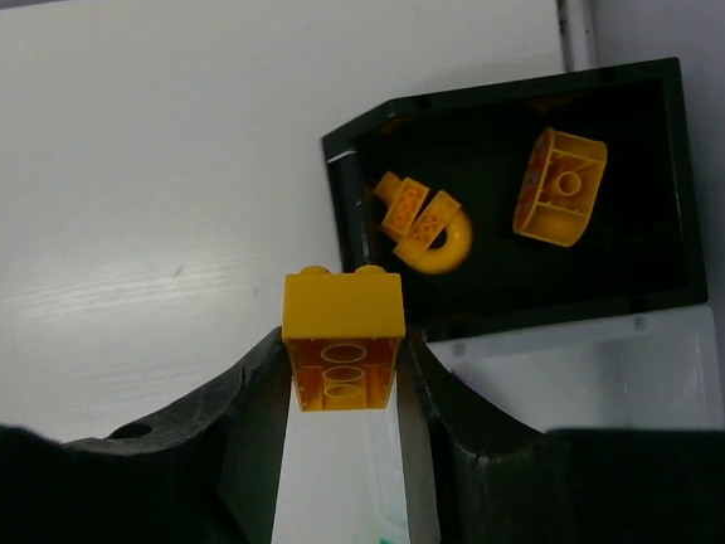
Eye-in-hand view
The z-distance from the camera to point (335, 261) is 320 mm.
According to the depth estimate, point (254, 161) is 320 mm from the camera.
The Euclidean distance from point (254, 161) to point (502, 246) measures 168 mm.
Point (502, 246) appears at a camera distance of 316 mm.
